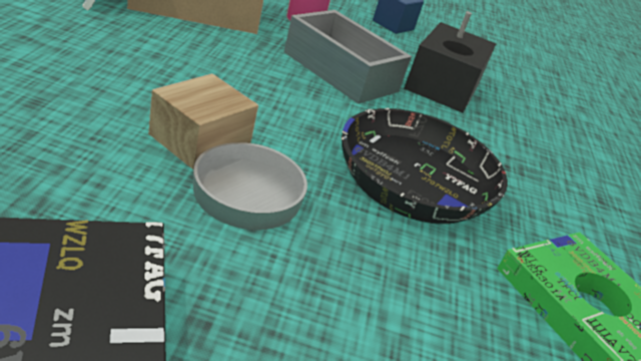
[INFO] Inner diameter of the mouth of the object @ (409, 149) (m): 0.096
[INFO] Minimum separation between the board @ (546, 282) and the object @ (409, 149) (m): 0.027
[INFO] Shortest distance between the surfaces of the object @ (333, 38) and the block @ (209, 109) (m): 0.107
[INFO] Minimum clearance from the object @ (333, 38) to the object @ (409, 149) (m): 0.034
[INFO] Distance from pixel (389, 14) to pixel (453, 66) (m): 0.135
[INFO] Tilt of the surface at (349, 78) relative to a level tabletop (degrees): 90
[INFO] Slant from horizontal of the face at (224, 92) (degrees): 0
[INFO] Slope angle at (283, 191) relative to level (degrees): 0
